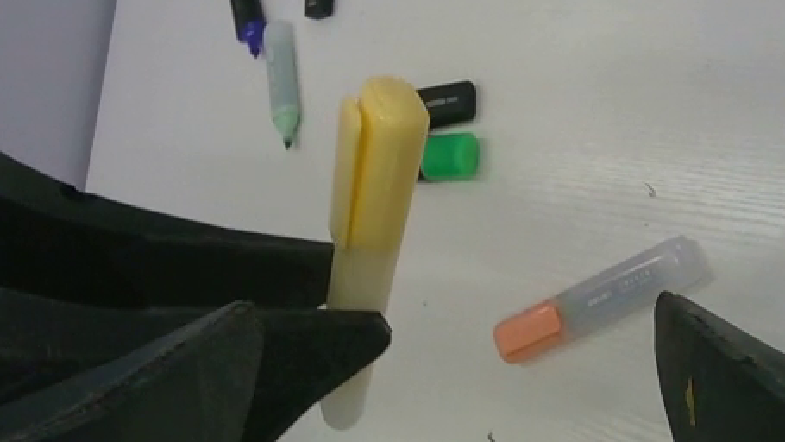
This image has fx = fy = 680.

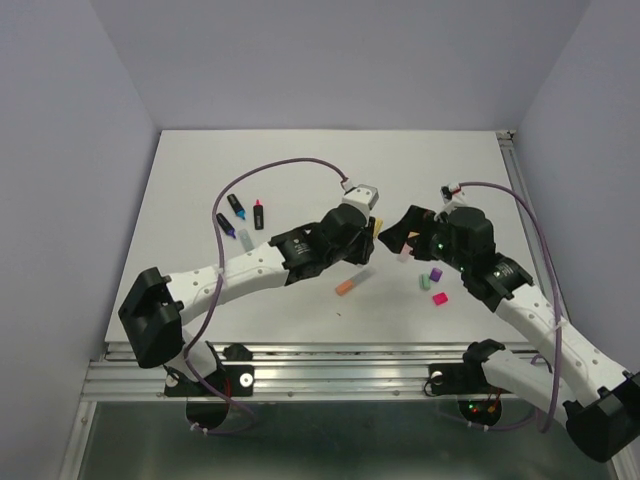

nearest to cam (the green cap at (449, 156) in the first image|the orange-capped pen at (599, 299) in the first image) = The orange-capped pen.
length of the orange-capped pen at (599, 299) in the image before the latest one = 116 mm.
